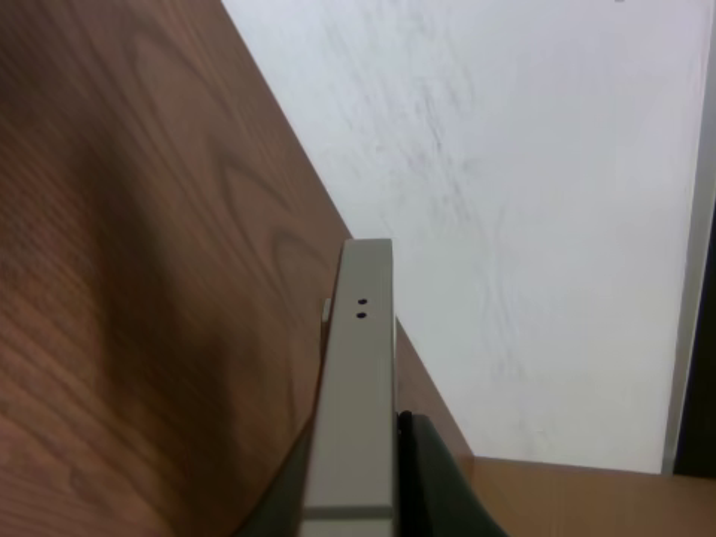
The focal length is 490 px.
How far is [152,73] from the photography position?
1.120 ft

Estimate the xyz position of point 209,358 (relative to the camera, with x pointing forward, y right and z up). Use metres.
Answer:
(0.377, -0.114, -0.069)

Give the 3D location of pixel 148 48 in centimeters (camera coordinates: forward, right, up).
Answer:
(33.8, -14.4, 15.2)

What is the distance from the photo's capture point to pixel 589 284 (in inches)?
21.92

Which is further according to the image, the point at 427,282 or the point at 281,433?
the point at 427,282

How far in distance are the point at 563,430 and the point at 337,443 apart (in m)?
0.902

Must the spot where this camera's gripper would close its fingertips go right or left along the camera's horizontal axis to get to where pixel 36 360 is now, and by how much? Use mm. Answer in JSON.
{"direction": "left", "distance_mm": 176}

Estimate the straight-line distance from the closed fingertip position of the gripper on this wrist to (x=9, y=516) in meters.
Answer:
0.257

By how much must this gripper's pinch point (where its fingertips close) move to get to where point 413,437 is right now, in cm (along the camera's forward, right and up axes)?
(-1.4, 0.6, 0.6)

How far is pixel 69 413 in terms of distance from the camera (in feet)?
0.920

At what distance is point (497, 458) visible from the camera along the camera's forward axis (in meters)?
1.010

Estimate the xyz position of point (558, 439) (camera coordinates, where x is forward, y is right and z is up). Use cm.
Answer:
(87.5, 37.1, -31.6)

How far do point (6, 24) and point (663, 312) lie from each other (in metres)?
0.653

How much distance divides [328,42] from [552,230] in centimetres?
29.4

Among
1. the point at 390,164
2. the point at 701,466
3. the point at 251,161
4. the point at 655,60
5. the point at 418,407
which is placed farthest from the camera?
the point at 701,466

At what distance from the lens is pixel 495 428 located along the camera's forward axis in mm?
909

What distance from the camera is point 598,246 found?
510mm

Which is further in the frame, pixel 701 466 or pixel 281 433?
pixel 701 466

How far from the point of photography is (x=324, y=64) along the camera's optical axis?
0.424 meters

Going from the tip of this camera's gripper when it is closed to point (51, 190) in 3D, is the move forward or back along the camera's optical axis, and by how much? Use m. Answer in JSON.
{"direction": "forward", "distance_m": 0.182}

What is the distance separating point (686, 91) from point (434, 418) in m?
0.624

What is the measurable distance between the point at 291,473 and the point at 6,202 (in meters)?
0.262

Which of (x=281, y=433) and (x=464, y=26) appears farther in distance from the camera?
(x=281, y=433)

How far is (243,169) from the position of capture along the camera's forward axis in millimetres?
421

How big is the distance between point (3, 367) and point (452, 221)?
1.357 ft

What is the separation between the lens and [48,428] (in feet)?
0.888

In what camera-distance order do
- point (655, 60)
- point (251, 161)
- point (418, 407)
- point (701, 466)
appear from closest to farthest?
1. point (655, 60)
2. point (251, 161)
3. point (418, 407)
4. point (701, 466)
